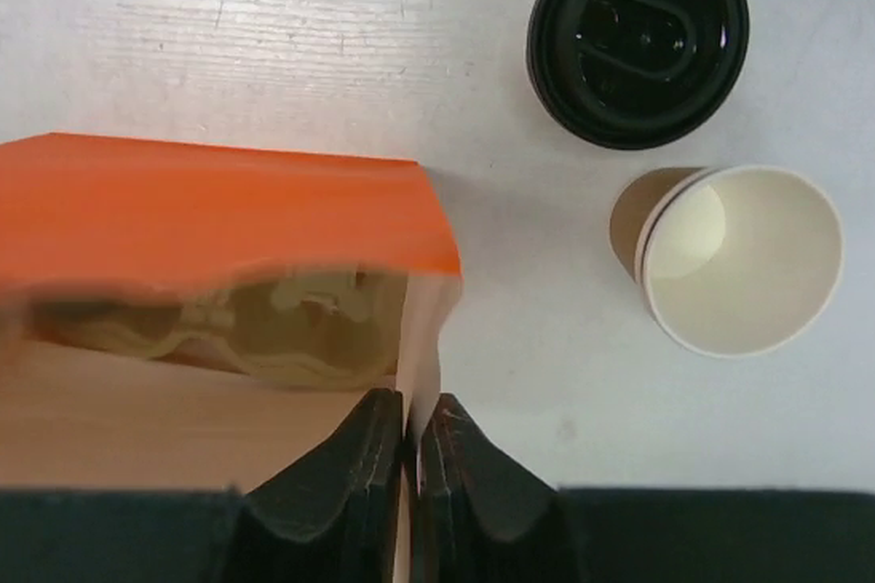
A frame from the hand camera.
Input: When packing items in order from the camera's right side to its left side, would the gripper be packed after the black lid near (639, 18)?
Output: Yes.
Input: To measure how far the unlidded cup is from the gripper, holding the tape's zero end at the unlidded cup, which way would the tape run as seen from the camera, right or left?
Output: Left.
Input: During a right-to-left gripper sweep in the camera's view, is the black lid reached before or after the gripper's present spot?
Output: Before.
Input: For the slowest grab of the unlidded cup, should the gripper parked at the left or right edge of the picture be used?
Output: Left.
